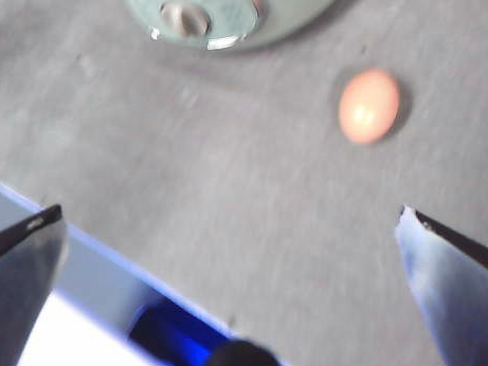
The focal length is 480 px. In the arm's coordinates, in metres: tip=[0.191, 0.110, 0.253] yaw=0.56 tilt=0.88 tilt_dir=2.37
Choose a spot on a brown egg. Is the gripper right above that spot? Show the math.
Brown egg: pixel (369, 99)
Going straight down, the gripper lands at: (322, 312)
Gap right in the image ≈ 0.051 m
Gap up in the image ≈ 0.147 m
Image right, in the arm's axes = (cos(yaw), sin(yaw)) = (cos(0.56), sin(0.56)) = (0.847, 0.531)
Image up, in the arm's axes = (-sin(yaw), cos(yaw)) = (-0.531, 0.847)
Move = gap right × image right + gap up × image up = 0.051 × (0.847, 0.531) + 0.147 × (-0.531, 0.847) = (-0.035, 0.152) m
Goal = tip + move = (0.191, 0.110) + (-0.035, 0.152) = (0.156, 0.262) m
Length of the move = √((-0.035)² + 0.152²) = 0.156 m
Lined up (within 0.02 m)? 0.156 ≥ 0.02, so no
